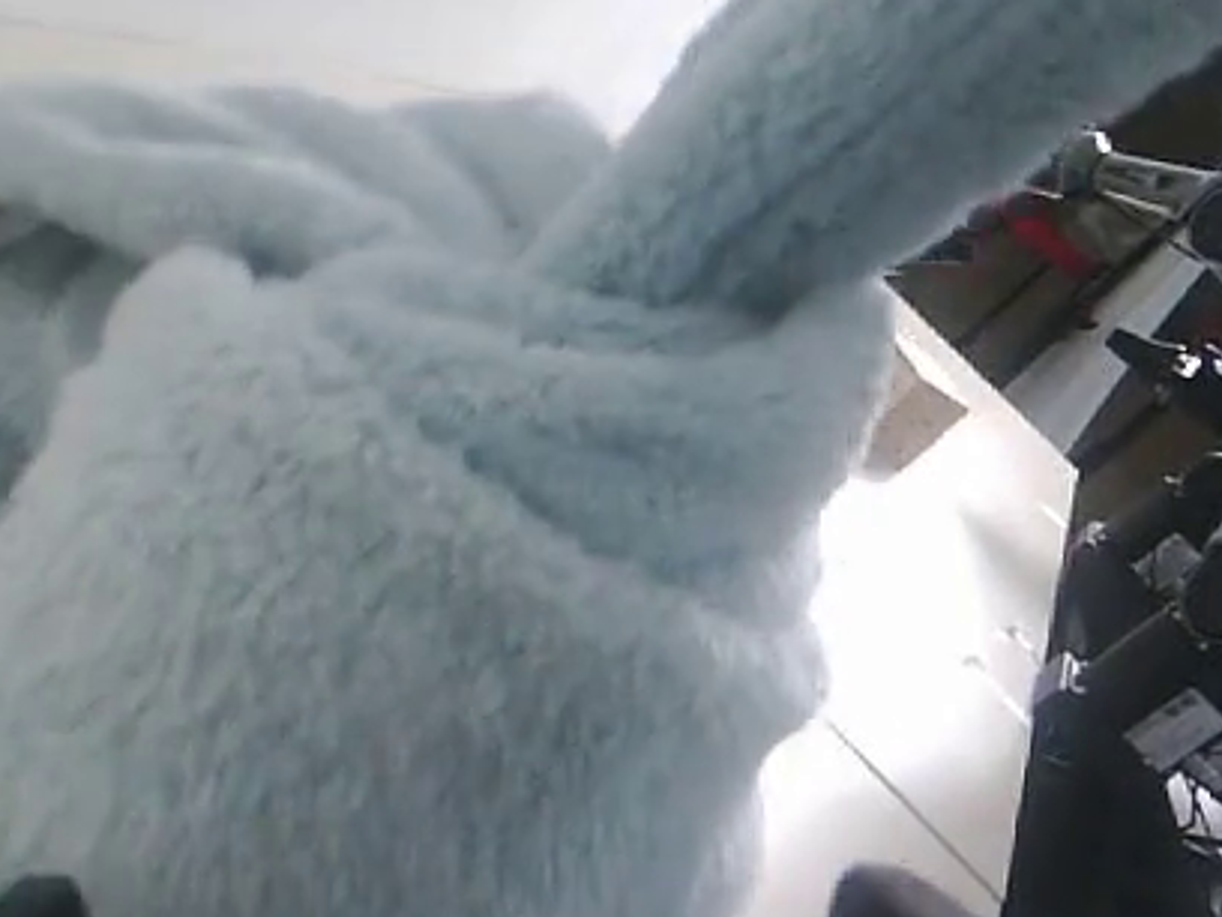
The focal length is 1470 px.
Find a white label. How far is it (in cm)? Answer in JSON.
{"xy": [1187, 726], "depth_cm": 107.6}
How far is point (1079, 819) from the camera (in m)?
1.161
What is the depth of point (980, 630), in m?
1.158
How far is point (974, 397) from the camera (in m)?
1.837
